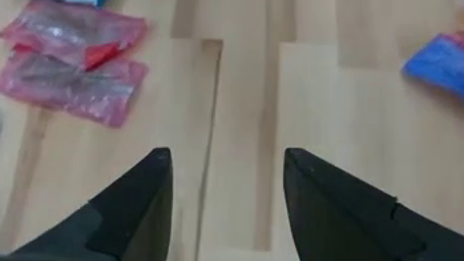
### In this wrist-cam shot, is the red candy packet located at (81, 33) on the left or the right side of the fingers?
Left

